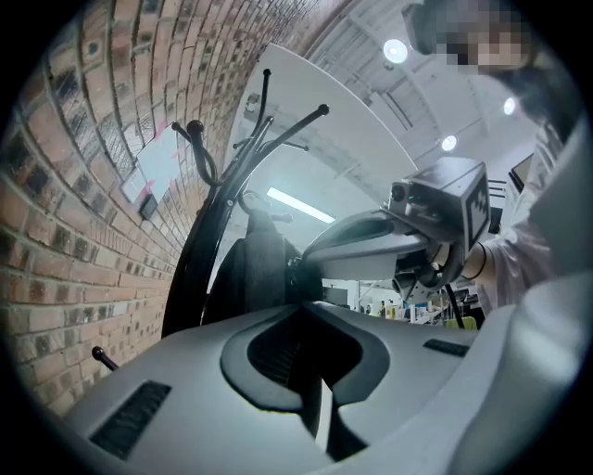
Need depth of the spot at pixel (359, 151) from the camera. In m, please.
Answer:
About 1.45 m.
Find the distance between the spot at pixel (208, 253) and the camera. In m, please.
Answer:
About 0.18 m.
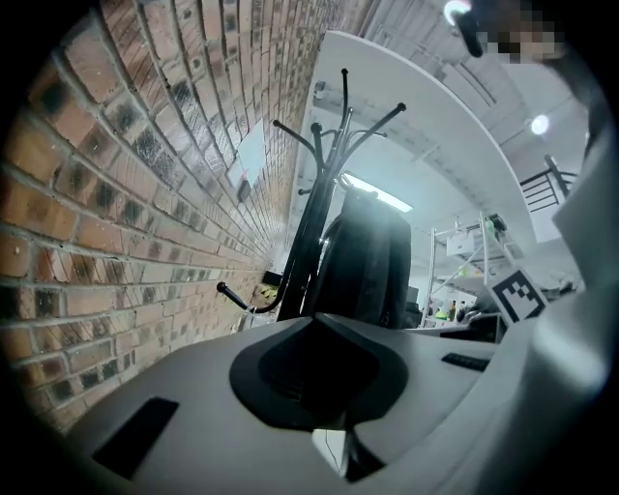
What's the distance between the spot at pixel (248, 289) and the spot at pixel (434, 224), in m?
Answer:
About 3.53 m.
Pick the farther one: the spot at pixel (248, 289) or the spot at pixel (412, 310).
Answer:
The spot at pixel (412, 310).
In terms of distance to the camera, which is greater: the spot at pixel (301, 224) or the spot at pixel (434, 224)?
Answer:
The spot at pixel (434, 224).
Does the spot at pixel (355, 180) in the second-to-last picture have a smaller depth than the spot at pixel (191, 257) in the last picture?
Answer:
No.
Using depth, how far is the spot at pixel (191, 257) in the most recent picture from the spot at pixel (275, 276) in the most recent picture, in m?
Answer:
About 2.14 m.
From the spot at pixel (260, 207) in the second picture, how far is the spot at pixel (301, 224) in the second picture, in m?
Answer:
About 0.83 m.
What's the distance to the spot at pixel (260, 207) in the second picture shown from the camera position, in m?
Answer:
About 1.01 m.
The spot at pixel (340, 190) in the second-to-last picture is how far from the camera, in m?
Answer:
About 2.08 m.
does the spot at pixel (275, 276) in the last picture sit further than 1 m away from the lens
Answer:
Yes.
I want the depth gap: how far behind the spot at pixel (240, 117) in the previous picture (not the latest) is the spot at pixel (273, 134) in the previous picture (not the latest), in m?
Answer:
About 0.31 m.
